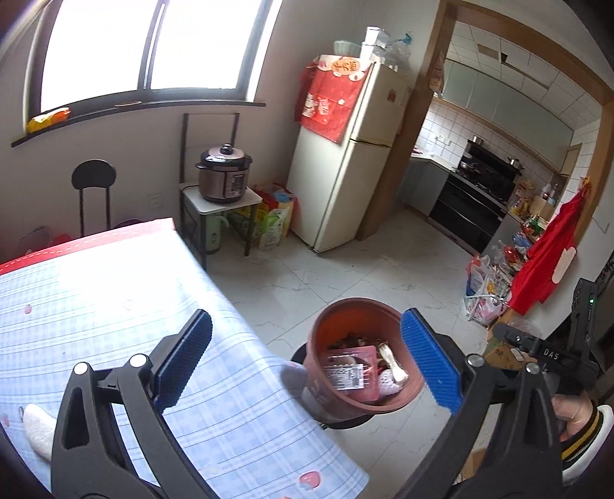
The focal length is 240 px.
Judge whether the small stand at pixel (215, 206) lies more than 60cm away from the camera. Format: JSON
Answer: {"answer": true}
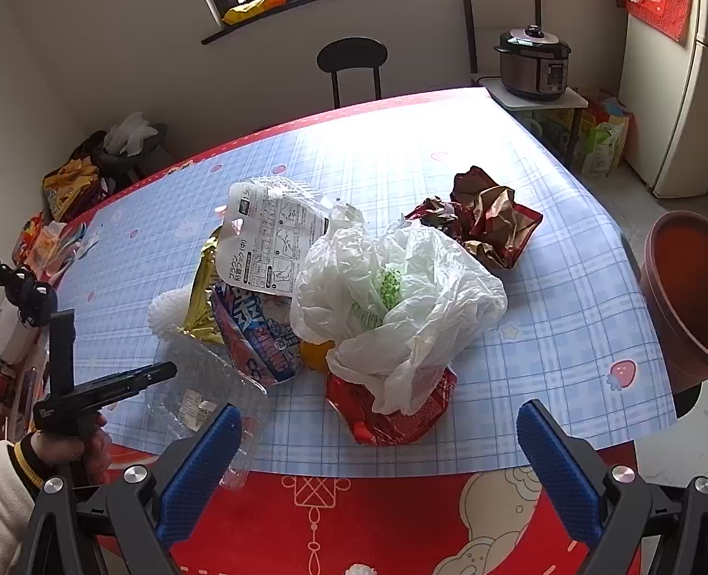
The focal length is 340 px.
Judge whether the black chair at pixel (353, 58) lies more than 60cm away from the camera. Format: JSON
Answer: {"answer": true}
